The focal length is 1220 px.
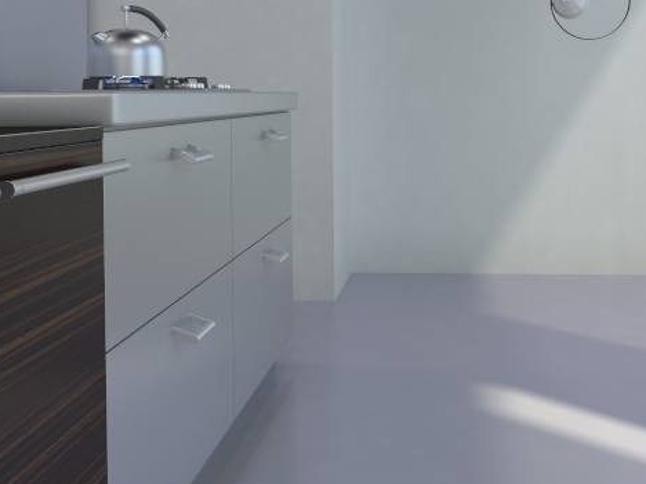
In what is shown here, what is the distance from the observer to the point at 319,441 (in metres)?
3.23

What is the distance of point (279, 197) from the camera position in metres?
3.84

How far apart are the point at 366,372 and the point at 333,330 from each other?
0.73 m

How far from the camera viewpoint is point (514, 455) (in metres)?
3.10

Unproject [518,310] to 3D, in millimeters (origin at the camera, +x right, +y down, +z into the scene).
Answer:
(805, 280, 5109)

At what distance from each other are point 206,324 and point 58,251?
2.72 feet

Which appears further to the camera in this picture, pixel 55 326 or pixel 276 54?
pixel 276 54

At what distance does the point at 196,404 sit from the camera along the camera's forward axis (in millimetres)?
2653

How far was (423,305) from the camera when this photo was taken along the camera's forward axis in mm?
5257

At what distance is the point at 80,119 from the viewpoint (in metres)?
1.92

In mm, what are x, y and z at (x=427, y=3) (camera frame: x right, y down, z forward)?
(520, -1187, 6022)

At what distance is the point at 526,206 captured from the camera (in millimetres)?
6090

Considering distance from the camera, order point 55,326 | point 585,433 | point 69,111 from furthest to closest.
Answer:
point 585,433 → point 69,111 → point 55,326

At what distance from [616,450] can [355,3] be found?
3.43m

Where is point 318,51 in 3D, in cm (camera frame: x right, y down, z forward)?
(-2, -82, 525)

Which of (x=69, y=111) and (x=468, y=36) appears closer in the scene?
(x=69, y=111)

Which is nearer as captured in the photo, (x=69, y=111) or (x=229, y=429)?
(x=69, y=111)

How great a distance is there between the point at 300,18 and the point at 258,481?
9.14ft

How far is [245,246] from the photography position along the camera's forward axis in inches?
127

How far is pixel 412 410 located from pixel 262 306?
0.52m

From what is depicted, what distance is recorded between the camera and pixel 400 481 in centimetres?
291

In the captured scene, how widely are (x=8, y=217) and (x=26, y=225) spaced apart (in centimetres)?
7

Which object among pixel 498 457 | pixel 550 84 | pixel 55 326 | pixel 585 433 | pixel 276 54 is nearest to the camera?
pixel 55 326
